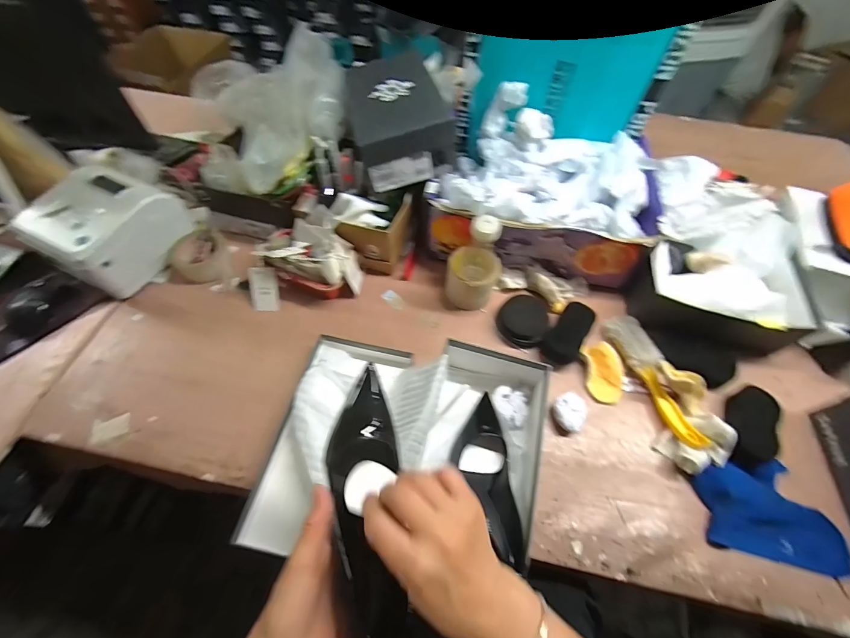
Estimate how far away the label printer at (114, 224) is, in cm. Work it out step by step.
Edge pixels: (49, 189), (165, 266)
Real span across the view: about 25.7 cm
Apparent span = sqrt((165 - 49)^2 + (266 - 189)^2) = 139 px
Focal length: about 360 px
Distance from the camera = focal length * real span / apparent span = 360 * 25.7 / 139 = 66.6 cm
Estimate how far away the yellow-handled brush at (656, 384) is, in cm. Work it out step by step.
Edge pixels: (619, 316), (709, 448)
Real span across the view: about 26.1 cm
Apparent span = sqrt((709 - 619)^2 + (448 - 316)^2) = 160 px
Distance from the camera = focal length * real span / apparent span = 360 * 26.1 / 160 = 58.7 cm
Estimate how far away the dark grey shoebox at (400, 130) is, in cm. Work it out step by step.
Edge pixels: (384, 58), (418, 182)
Real span across the view: about 23.7 cm
Apparent span = sqrt((418 - 384)^2 + (182 - 58)^2) = 129 px
Distance from the camera = focal length * real span / apparent span = 360 * 23.7 / 129 = 66.1 cm
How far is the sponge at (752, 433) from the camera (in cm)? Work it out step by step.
Edge pixels: (754, 385), (749, 473)
Real span across the view: about 13.1 cm
Apparent span = sqrt((754 - 749)^2 + (473 - 385)^2) = 88 px
Distance from the camera = focal length * real span / apparent span = 360 * 13.1 / 88 = 53.6 cm
